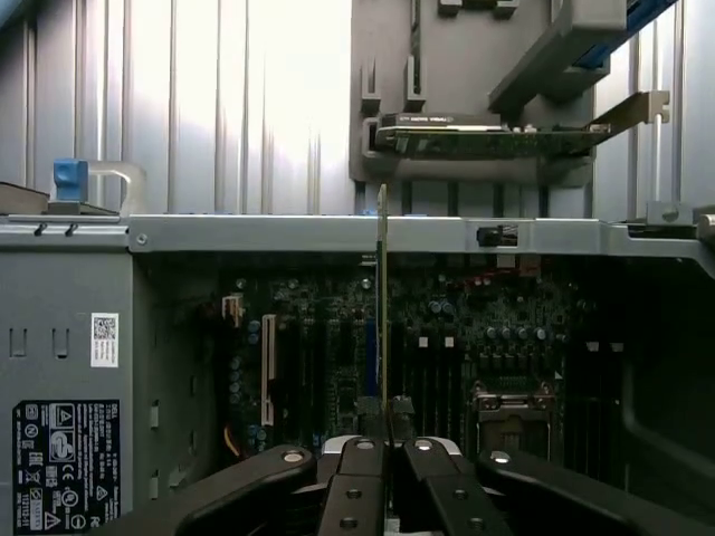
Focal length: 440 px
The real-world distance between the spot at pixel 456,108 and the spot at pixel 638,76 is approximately seven inches.
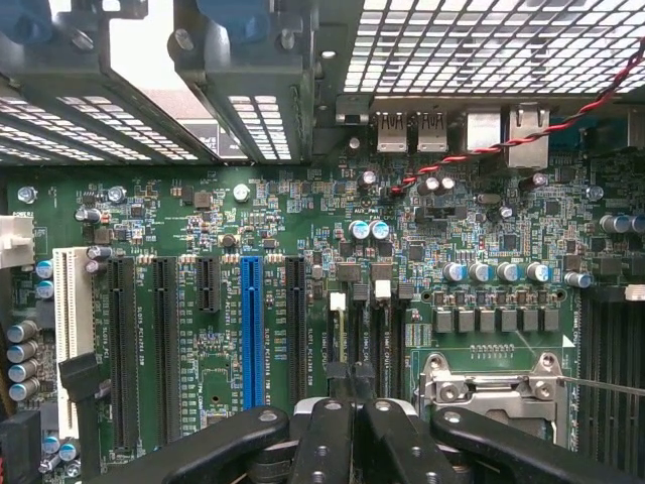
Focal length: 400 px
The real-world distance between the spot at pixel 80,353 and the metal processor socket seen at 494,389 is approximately eight inches.
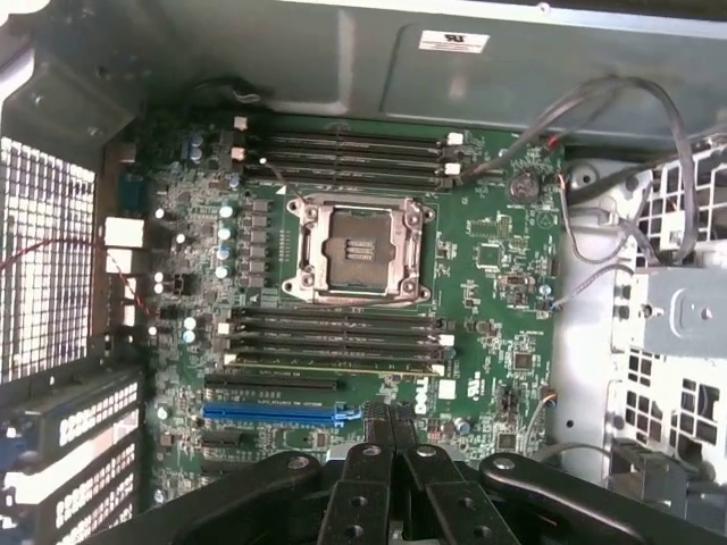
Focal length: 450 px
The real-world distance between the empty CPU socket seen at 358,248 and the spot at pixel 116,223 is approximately six inches.
